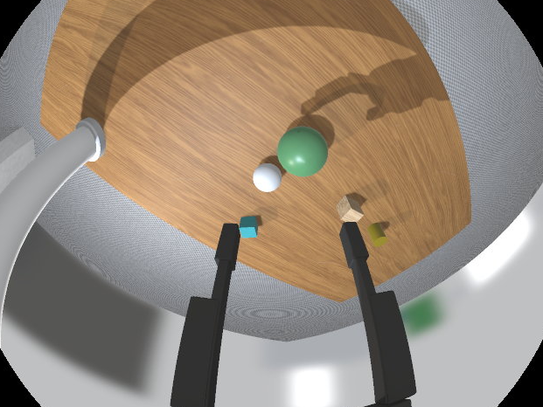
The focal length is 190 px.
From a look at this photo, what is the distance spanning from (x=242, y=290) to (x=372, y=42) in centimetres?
257.0

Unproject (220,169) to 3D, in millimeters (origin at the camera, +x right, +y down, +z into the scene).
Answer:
(-82, -56, 296)

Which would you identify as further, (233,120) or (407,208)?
(407,208)

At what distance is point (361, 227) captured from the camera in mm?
376

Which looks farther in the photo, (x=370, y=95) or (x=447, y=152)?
(x=447, y=152)

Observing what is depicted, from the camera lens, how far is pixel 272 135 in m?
0.261

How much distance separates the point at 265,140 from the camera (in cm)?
26.5

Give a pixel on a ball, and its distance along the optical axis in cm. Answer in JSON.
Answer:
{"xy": [302, 151], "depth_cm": 20.8}

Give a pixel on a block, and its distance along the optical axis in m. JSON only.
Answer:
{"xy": [349, 210], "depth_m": 0.297}

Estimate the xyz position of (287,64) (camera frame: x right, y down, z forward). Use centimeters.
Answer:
(2.0, -17.7, 19.6)

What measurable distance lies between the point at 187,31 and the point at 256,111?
0.510 feet

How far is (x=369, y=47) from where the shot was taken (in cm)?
16.8

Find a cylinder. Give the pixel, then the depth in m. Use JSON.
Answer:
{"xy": [377, 234], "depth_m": 0.345}

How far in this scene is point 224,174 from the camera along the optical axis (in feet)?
0.991

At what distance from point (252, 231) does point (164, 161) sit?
0.202 m

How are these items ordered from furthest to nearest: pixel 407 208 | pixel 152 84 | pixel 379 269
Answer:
pixel 379 269, pixel 407 208, pixel 152 84

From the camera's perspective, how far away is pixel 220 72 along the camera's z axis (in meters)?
0.201

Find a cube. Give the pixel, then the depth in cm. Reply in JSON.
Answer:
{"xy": [248, 227], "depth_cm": 33.8}

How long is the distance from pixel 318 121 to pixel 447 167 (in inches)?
11.86

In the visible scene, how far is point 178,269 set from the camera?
204.2cm

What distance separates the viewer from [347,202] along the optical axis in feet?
1.013
